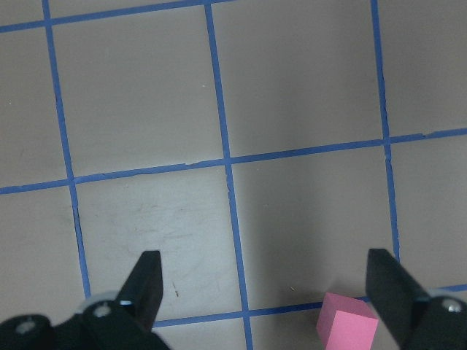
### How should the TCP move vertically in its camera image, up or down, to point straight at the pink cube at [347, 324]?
Down.

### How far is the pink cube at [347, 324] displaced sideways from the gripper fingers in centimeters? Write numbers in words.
Thirteen centimetres to the right.

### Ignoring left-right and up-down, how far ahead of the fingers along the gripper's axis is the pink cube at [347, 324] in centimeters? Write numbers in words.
Twenty-seven centimetres.

